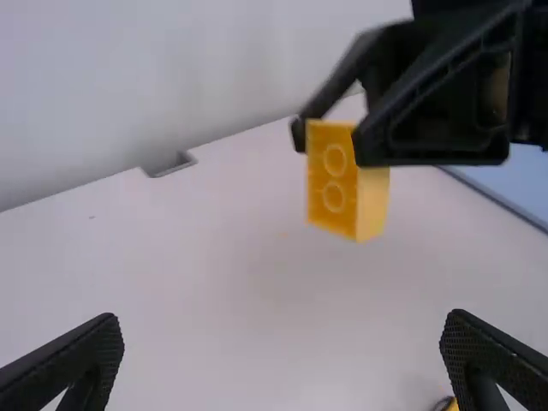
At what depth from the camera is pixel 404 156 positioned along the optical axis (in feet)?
0.417

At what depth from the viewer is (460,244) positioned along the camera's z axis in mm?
416

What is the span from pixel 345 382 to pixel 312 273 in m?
0.107

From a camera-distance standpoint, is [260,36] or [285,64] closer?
[260,36]

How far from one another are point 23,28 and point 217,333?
302 mm

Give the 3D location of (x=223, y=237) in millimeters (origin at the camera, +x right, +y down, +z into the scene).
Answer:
(-61, 31, 356)

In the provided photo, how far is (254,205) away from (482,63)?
0.297m

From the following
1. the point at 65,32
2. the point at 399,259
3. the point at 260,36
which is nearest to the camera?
the point at 65,32

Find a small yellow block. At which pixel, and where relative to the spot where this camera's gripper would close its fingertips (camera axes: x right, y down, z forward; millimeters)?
(331, 195), offset (21, -40, 46)

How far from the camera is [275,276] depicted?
33.3 cm

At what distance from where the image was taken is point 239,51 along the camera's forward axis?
1.447 ft

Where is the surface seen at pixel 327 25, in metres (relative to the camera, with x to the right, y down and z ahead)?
(0.073, -0.290, 0.524)

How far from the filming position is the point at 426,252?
15.61 inches

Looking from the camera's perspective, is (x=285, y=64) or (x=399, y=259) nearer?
(x=399, y=259)

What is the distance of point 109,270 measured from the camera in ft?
0.999

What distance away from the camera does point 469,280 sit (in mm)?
376

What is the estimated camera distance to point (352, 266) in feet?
1.178

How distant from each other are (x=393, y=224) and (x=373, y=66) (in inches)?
11.31
